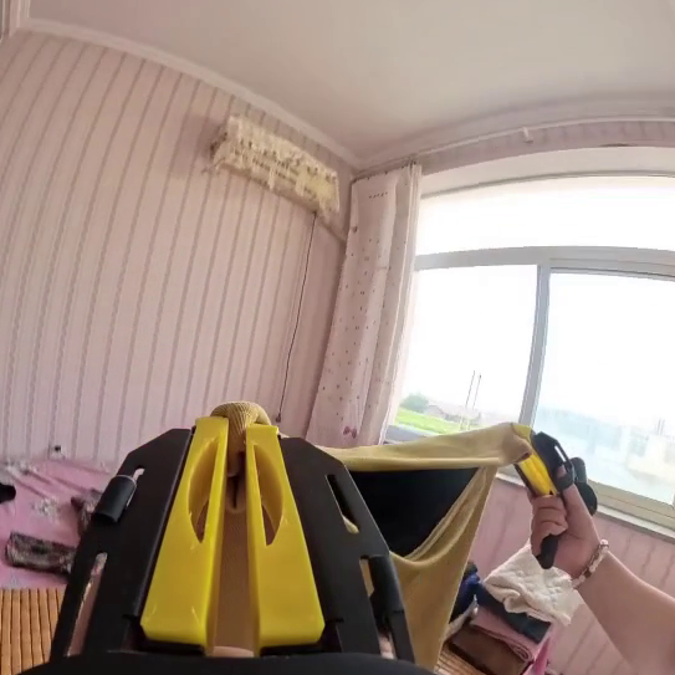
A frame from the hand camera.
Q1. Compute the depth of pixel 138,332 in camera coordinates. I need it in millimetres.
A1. It's 1607mm away.

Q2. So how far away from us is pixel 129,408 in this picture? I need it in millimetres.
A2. Depth: 1543mm.

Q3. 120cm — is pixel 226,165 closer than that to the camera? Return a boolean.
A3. False

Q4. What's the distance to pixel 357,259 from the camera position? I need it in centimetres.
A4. 267.1cm.

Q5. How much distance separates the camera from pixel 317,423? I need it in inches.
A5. Maybe 94.5in.

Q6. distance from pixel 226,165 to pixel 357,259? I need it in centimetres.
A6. About 113.5cm, straight-line.

